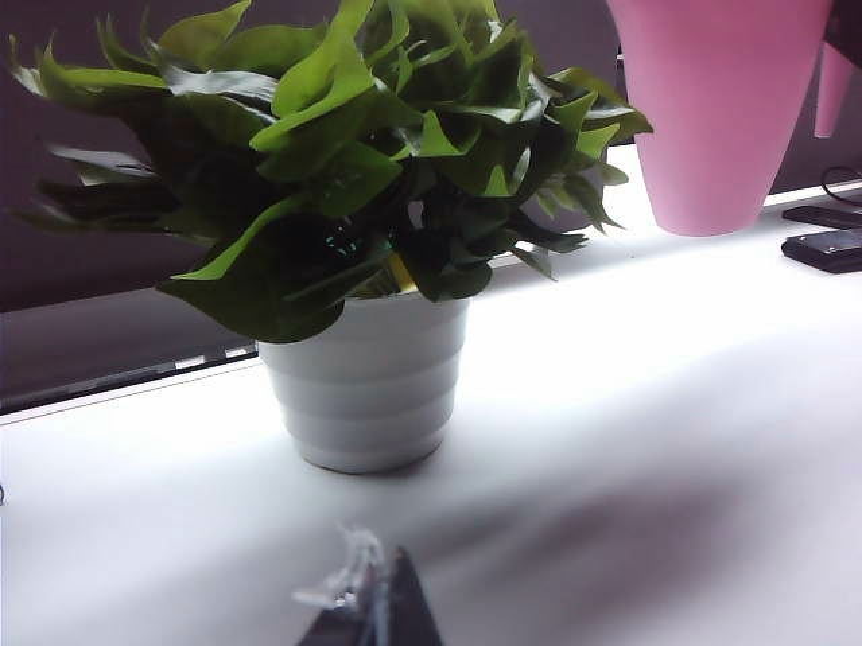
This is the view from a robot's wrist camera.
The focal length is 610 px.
Operator: Depth of the potted plant seen at [356, 256] from the viewer? Tell me briefly.
Robot: Roughly 284 mm.
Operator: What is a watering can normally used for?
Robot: It is used for pouring water on plants.
Operator: L/R offset to the potted plant seen at [356, 256] from the tips? Tell me briefly.
Robot: Just about 33 mm to the left.
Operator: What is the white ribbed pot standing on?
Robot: A white surface
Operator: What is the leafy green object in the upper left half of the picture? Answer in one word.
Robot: Plant
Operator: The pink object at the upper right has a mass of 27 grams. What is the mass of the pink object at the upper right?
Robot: 27 grams
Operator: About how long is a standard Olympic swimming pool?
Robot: 50 metres
